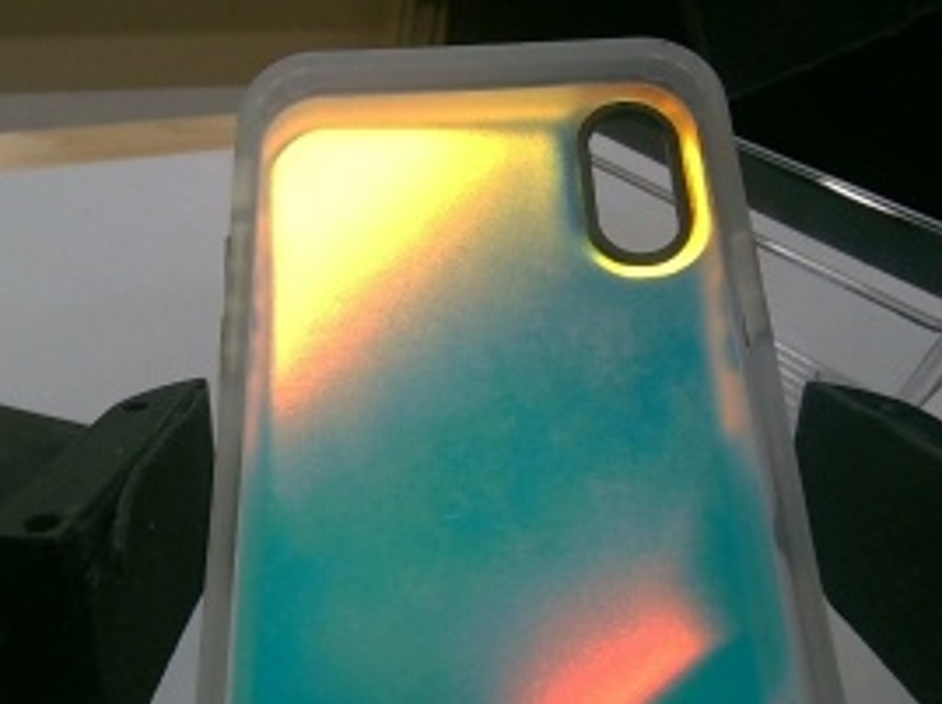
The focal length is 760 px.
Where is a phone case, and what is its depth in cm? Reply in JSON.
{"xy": [520, 656], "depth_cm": 8.1}
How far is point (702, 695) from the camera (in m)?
0.079
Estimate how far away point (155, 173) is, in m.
0.377
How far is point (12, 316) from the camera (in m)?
0.266
